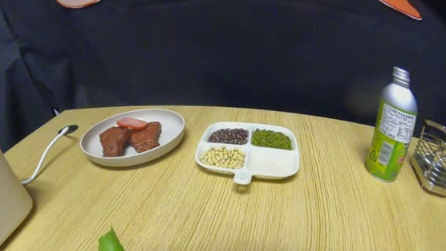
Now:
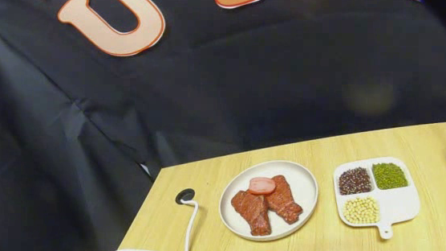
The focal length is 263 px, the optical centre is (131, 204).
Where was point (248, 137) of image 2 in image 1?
[156, 99]
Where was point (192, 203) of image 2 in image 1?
[71, 135]
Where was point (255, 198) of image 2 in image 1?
[119, 130]
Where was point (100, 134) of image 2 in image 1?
[26, 72]
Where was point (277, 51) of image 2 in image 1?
[206, 22]
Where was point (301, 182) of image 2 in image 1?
[172, 126]
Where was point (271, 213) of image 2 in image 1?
[130, 147]
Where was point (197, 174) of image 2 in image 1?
[89, 116]
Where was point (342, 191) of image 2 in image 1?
[209, 140]
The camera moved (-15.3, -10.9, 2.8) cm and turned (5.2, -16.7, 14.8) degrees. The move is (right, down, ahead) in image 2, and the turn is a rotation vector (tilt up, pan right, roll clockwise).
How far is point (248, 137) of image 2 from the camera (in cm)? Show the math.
In image 1: (156, 99)
Lens distortion: too large to triangulate
Depth by eye ≈ 73.6 cm
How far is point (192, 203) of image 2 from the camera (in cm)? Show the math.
In image 1: (71, 135)
Lens distortion: too large to triangulate
Depth by eye ≈ 60.9 cm
